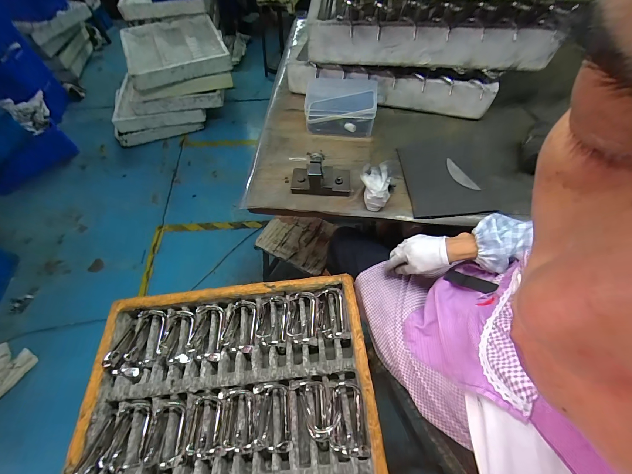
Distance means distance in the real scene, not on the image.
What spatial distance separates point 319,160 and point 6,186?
221.1 cm

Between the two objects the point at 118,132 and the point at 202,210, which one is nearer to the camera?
the point at 202,210

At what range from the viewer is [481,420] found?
257 mm

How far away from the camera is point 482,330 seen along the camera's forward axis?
0.970 feet

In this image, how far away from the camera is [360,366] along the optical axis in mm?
541

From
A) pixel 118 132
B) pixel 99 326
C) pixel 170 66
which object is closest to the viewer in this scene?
pixel 99 326

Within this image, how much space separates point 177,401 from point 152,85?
5.902 ft

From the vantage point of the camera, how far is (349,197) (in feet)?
2.101

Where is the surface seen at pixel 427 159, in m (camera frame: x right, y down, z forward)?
(0.276, -0.192, 0.688)

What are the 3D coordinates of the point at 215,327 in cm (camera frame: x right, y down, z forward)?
(-23.1, 20.8, 63.0)

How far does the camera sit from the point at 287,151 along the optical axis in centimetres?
71.7

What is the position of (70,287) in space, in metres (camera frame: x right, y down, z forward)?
(-1.252, 0.258, 1.401)

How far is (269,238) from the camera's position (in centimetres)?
105.9

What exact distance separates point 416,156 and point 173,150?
171.7cm

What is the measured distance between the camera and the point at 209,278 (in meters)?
1.432

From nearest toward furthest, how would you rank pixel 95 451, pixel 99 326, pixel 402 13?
pixel 95 451 → pixel 402 13 → pixel 99 326

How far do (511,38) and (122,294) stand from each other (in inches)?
70.08

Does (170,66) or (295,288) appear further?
(170,66)

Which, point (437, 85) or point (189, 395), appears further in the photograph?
point (437, 85)

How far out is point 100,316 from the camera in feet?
4.442

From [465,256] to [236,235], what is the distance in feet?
4.199

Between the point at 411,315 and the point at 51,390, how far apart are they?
5.116 ft

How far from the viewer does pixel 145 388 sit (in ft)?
1.772
